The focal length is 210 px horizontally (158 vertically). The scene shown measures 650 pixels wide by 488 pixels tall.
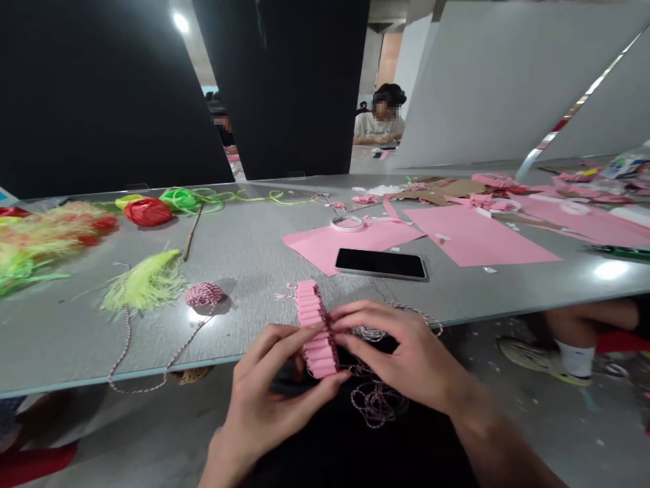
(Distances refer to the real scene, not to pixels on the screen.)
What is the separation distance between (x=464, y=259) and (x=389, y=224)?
20.5 cm

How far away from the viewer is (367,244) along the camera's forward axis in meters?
0.495

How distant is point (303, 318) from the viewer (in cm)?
22.6

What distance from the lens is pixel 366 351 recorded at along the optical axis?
0.209 m

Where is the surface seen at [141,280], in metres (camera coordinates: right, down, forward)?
(-0.339, 0.091, 0.376)

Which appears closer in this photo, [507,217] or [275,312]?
[275,312]

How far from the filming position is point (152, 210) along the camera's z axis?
574mm

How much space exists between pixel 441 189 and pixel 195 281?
0.851 meters

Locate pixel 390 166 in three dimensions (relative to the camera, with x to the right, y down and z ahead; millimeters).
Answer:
(356, -559, 1187)

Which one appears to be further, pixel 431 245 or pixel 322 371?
pixel 431 245

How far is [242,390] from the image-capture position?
0.567ft

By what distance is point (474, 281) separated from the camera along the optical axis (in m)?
0.406

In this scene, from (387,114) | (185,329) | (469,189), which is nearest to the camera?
(185,329)

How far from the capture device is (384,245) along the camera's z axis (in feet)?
1.625

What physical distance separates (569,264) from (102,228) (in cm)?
112.4

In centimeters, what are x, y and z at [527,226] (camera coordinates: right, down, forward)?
(53.4, -6.2, 59.3)

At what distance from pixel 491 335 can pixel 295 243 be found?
133.8 centimetres

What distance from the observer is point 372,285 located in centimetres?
39.2

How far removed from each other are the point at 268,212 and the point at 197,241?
0.752 ft

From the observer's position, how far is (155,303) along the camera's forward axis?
13.78 inches

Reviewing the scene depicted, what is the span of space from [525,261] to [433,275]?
21.3 cm

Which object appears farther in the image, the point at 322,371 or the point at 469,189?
the point at 469,189

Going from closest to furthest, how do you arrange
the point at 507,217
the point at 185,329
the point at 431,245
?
1. the point at 185,329
2. the point at 431,245
3. the point at 507,217
